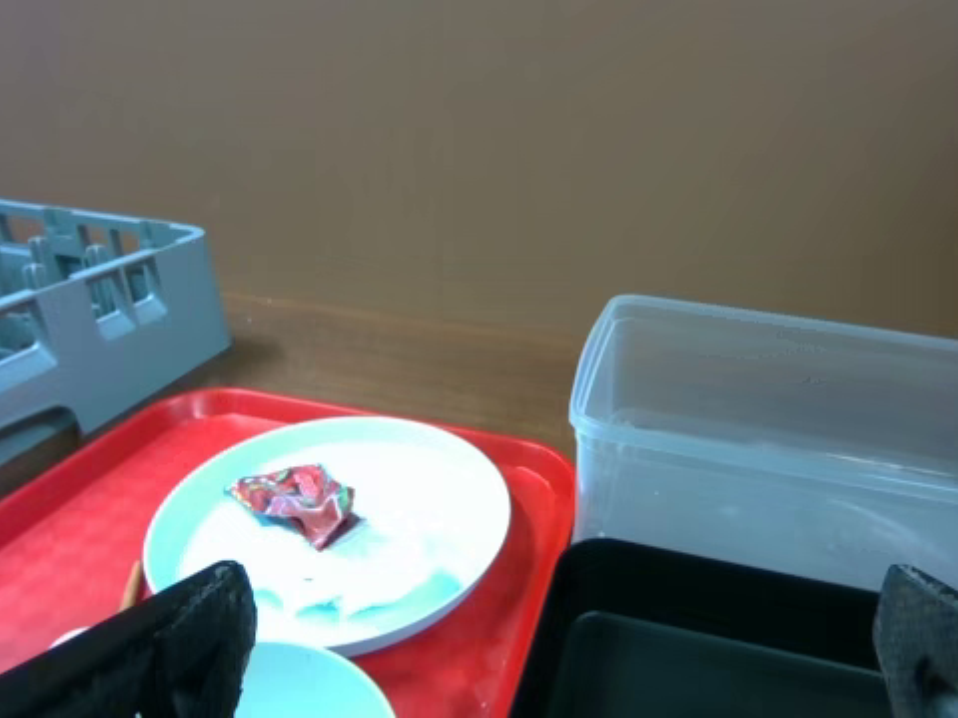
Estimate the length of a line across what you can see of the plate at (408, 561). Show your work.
Physical size ≈ 17.9 cm
Edges: (167, 499), (491, 558)
Apparent size = sqrt((491 - 167)^2 + (558 - 499)^2) = 329 px
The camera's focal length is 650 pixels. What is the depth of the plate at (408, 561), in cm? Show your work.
Distance = focal length * physical size / apparent size = 650 * 17.9 / 329 = 35.4 cm
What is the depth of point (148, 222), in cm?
53.4
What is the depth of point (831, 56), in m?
0.500
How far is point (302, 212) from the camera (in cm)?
63.6
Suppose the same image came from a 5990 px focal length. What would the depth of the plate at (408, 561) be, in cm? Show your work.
Distance = focal length * physical size / apparent size = 5990 * 17.9 / 329 = 325.9 cm
